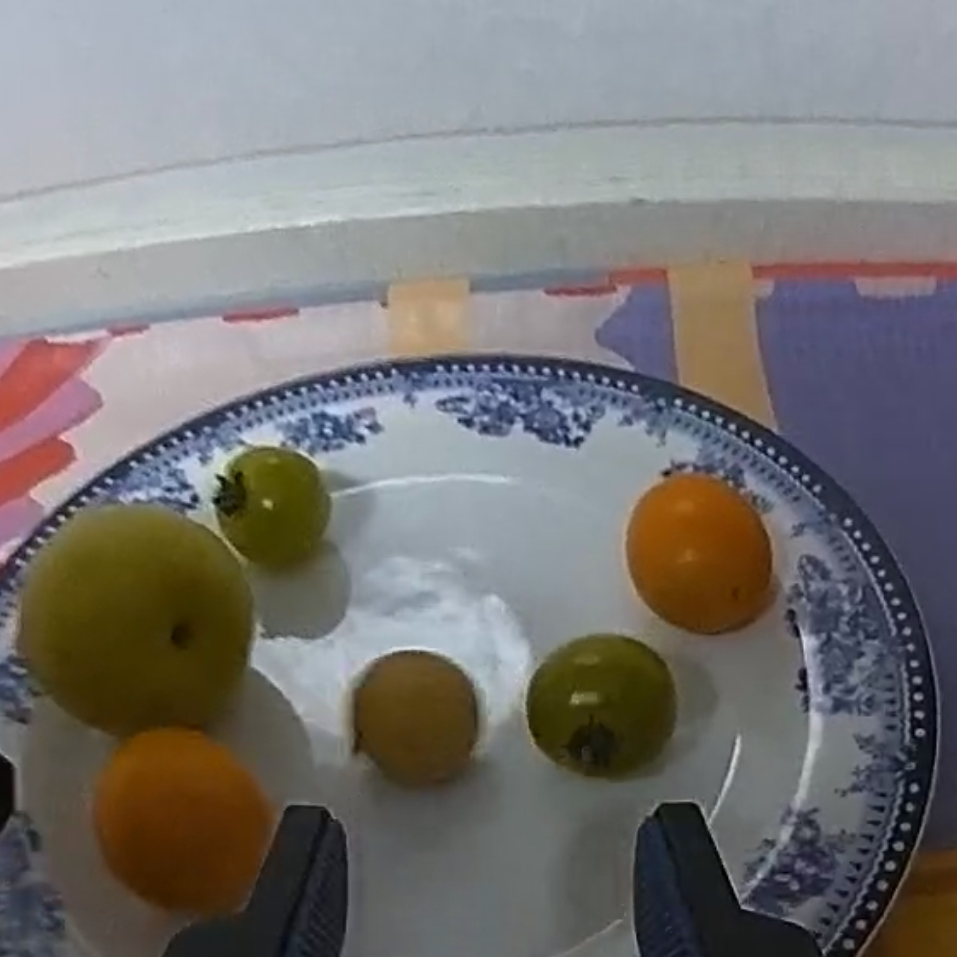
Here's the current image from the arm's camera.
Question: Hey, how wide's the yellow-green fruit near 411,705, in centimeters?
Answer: It measures about 2.4 cm.

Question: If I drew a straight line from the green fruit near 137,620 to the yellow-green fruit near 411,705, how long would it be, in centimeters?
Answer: Roughly 5.5 cm in a straight line.

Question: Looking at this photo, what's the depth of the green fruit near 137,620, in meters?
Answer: I'd estimate 0.193 m.

